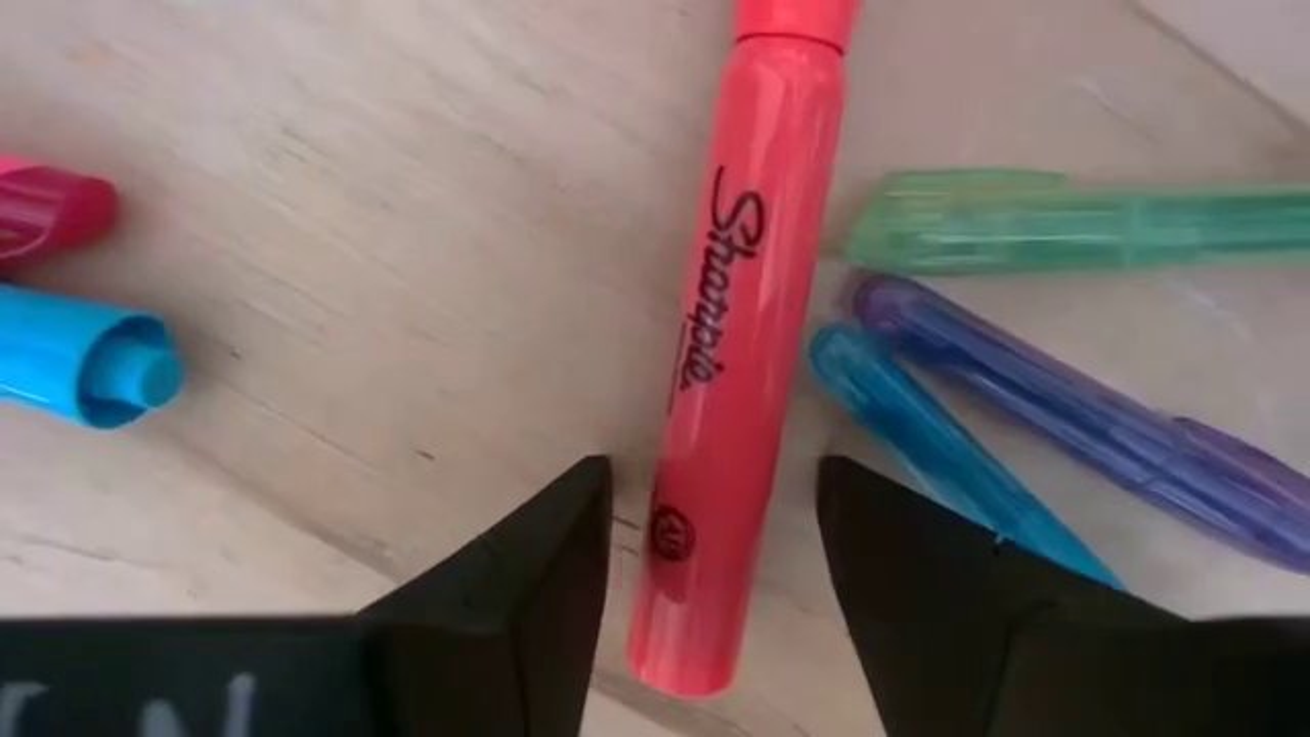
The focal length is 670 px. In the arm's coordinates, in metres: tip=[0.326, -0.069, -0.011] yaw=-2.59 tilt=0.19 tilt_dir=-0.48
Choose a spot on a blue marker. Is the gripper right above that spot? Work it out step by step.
Blue marker: at (89, 355)
Where the gripper would land: (721, 489)
Gap right in the image ~ -0.089 m
Gap up in the image ~ 0.025 m
Image right, in the arm's axes = (cos(yaw), sin(yaw)) = (cos(-2.59), sin(-2.59)) = (-0.852, -0.524)
Image up, in the arm's axes = (-sin(yaw), cos(yaw)) = (0.524, -0.852)
Move = gap right * image right + gap up * image up = -0.089 * (-0.852, -0.524) + 0.025 * (0.524, -0.852) = (0.089, 0.025) m
Goal = tip + move = (0.326, -0.069) + (0.089, 0.025) = (0.415, -0.044) m
Length of the move = sqrt(0.089**2 + 0.025**2) = 0.092 m
Lined up (within 0.02 m)? 0.092 >= 0.02, so no
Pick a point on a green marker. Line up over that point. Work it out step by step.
Green marker: at (956, 222)
Where the gripper would land: (721, 489)
Gap right in the image ~ 0.035 m
Gap up in the image ~ 0.043 m
Image right, in the arm's axes = (cos(yaw), sin(yaw)) = (cos(-2.59), sin(-2.59)) = (-0.852, -0.524)
Image up, in the arm's axes = (-sin(yaw), cos(yaw)) = (0.524, -0.852)
Move = gap right * image right + gap up * image up = 0.035 * (-0.852, -0.524) + 0.043 * (0.524, -0.852) = (-0.007, -0.055) m
Goal = tip + move = (0.326, -0.069) + (-0.007, -0.055) = (0.319, -0.124) m
Length of the move = sqrt((-0.007)**2 + (-0.055)**2) = 0.055 m
Lined up to begin with (within 0.02 m)? 0.055 >= 0.02, so no
